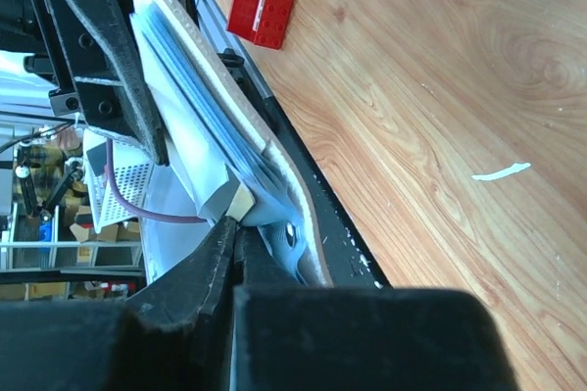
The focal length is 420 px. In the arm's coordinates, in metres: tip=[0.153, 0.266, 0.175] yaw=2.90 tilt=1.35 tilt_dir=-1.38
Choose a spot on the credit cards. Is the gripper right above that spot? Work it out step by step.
Credit cards: at (201, 164)
Spot straight below the gripper: (512, 239)
Error right in the picture ≈ 0.018 m (as if seen from straight overhead; perspective puts the point's pixel left of the landing spot)
Error up in the picture ≈ 0.017 m
Picture right, in the arm's axes = (cos(yaw), sin(yaw)) = (cos(2.90), sin(2.90)) = (-0.971, 0.239)
Picture up, in the arm's axes = (-sin(yaw), cos(yaw)) = (-0.239, -0.971)
Move = error right · picture right + error up · picture up = 0.018 · (-0.971, 0.239) + 0.017 · (-0.239, -0.971) = (-0.022, -0.012) m
Target = tip + move = (0.153, 0.266) + (-0.022, -0.012) = (0.131, 0.254) m
Length of the move = √((-0.022)² + (-0.012)²) = 0.025 m
Lined up (within 0.02 m)? 0.025 ≥ 0.02, so no
